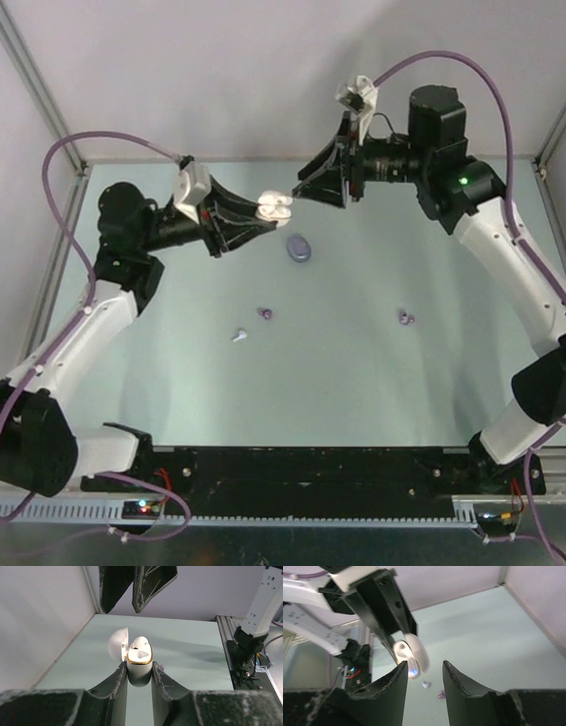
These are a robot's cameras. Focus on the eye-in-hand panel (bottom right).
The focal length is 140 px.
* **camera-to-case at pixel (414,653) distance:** 169 millimetres
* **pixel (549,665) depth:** 478 millimetres
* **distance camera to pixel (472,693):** 68 millimetres
